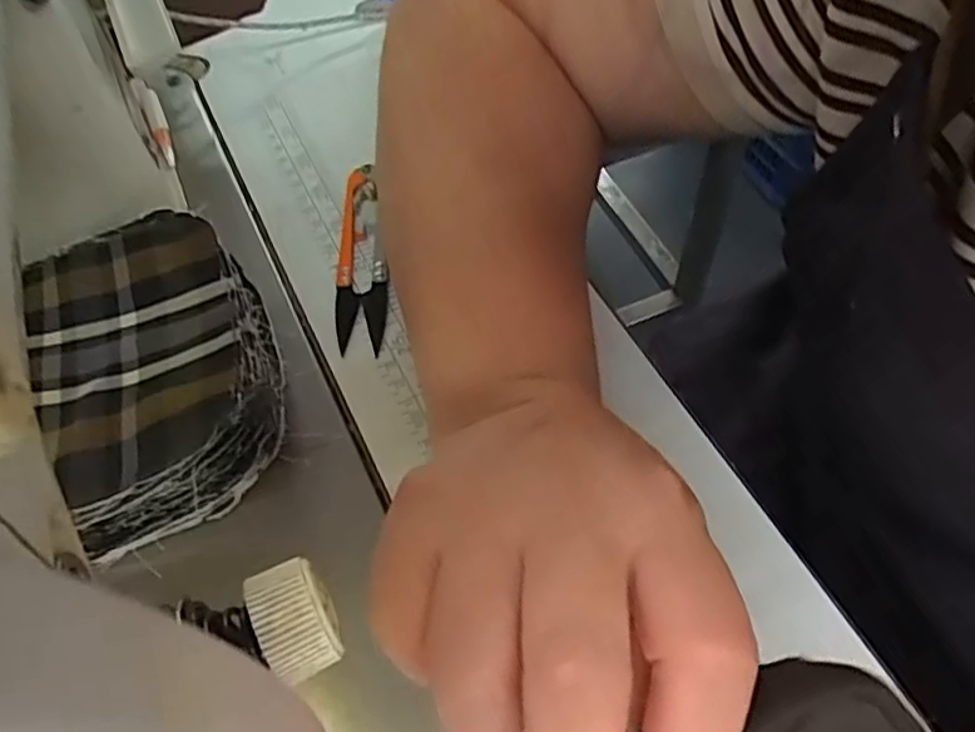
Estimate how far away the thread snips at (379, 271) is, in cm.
33.1
